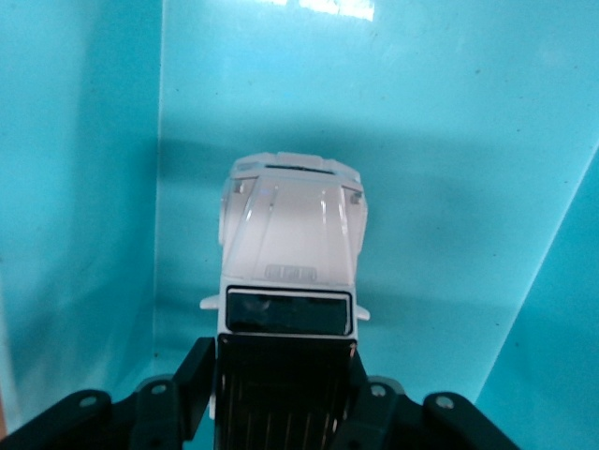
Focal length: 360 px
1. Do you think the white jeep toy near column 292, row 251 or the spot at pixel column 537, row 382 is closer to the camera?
The white jeep toy near column 292, row 251
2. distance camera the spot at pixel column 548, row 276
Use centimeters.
19.9 centimeters
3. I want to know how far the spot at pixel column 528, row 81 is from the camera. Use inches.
6.7 inches
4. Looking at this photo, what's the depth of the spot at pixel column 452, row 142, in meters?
0.180 meters
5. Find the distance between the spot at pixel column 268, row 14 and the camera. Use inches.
6.3 inches
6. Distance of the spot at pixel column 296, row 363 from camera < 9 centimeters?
No
